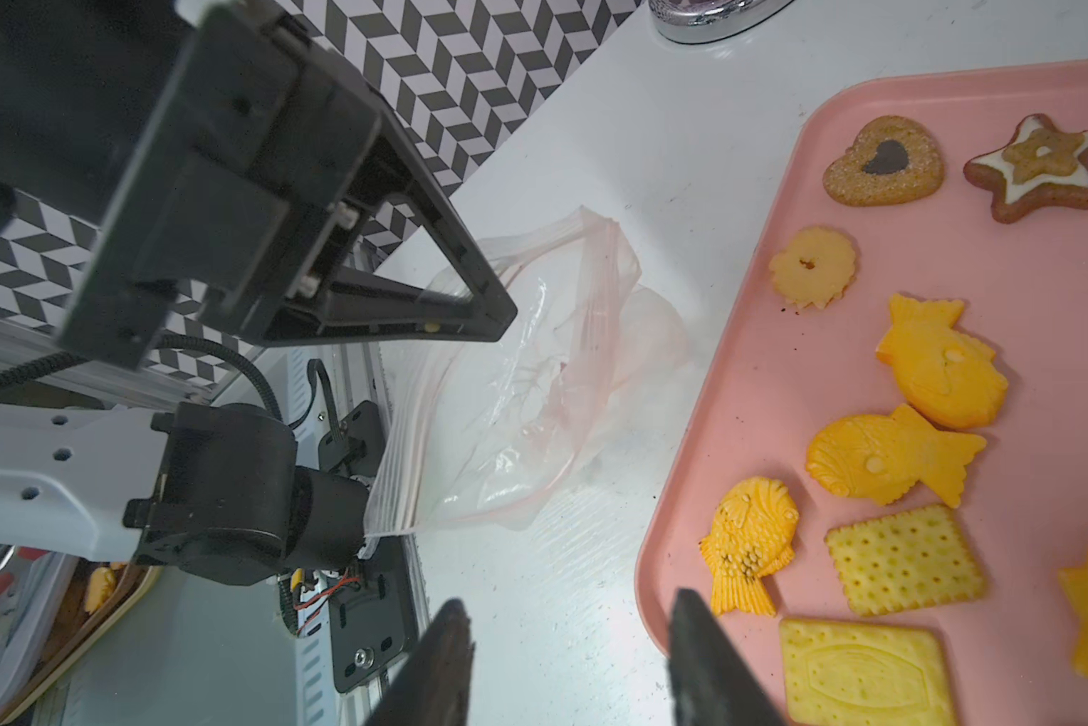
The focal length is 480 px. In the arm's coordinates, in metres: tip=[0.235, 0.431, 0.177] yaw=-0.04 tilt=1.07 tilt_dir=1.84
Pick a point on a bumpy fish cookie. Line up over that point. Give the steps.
Bumpy fish cookie: at (747, 541)
Going straight down, the gripper lands at: (723, 642)
Gap right in the picture: about 0.018 m
Gap up in the picture: about 0.039 m
Picture right, in the arm's axes = (cos(yaw), sin(yaw)) = (cos(-0.04), sin(-0.04)) = (0.999, -0.040)
Picture up, in the arm's axes = (-sin(yaw), cos(yaw)) = (0.040, 0.999)
Move = gap right * picture right + gap up * picture up = 0.018 * (0.999, -0.040) + 0.039 * (0.040, 0.999) = (0.020, 0.038) m
Target = tip + move = (0.235, 0.431) + (0.020, 0.038) = (0.255, 0.469) m
Distance to move = sqrt(0.020^2 + 0.038^2) = 0.043 m
Lined up before moving (within 0.02 m)? 0.043 >= 0.02, so no
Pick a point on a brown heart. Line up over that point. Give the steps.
Brown heart: at (884, 160)
Going straight down, the gripper lands at: (723, 642)
Gap right in the picture: about 0.124 m
Gap up in the picture: about 0.211 m
Picture right, in the arm's axes = (cos(yaw), sin(yaw)) = (cos(-0.04), sin(-0.04)) = (0.999, -0.040)
Picture up, in the arm's axes = (-sin(yaw), cos(yaw)) = (0.040, 0.999)
Move = gap right * picture right + gap up * picture up = 0.124 * (0.999, -0.040) + 0.211 * (0.040, 0.999) = (0.132, 0.206) m
Target = tip + move = (0.235, 0.431) + (0.132, 0.206) = (0.367, 0.637) m
Distance to move = sqrt(0.132^2 + 0.206^2) = 0.245 m
Lined up before moving (within 0.02 m)? 0.245 >= 0.02, so no
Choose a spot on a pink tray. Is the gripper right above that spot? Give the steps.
Pink tray: at (1044, 261)
Going straight down, the gripper lands at: (723, 642)
Gap right in the picture: about 0.161 m
Gap up in the picture: about 0.136 m
Picture right, in the arm's axes = (cos(yaw), sin(yaw)) = (cos(-0.04), sin(-0.04)) = (0.999, -0.040)
Picture up, in the arm's axes = (-sin(yaw), cos(yaw)) = (0.040, 0.999)
Move = gap right * picture right + gap up * picture up = 0.161 * (0.999, -0.040) + 0.136 * (0.040, 0.999) = (0.166, 0.129) m
Target = tip + move = (0.235, 0.431) + (0.166, 0.129) = (0.401, 0.560) m
Distance to move = sqrt(0.166^2 + 0.129^2) = 0.210 m
Lined up (within 0.02 m)? 0.210 >= 0.02, so no
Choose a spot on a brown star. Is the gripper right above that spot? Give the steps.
Brown star: at (1044, 164)
Going straight down, the gripper lands at: (723, 642)
Gap right in the picture: about 0.175 m
Gap up in the picture: about 0.177 m
Picture right, in the arm's axes = (cos(yaw), sin(yaw)) = (cos(-0.04), sin(-0.04)) = (0.999, -0.040)
Picture up, in the arm's axes = (-sin(yaw), cos(yaw)) = (0.040, 0.999)
Move = gap right * picture right + gap up * picture up = 0.175 * (0.999, -0.040) + 0.177 * (0.040, 0.999) = (0.182, 0.170) m
Target = tip + move = (0.235, 0.431) + (0.182, 0.170) = (0.417, 0.601) m
Distance to move = sqrt(0.182^2 + 0.170^2) = 0.249 m
Lined up (within 0.02 m)? 0.249 >= 0.02, so no
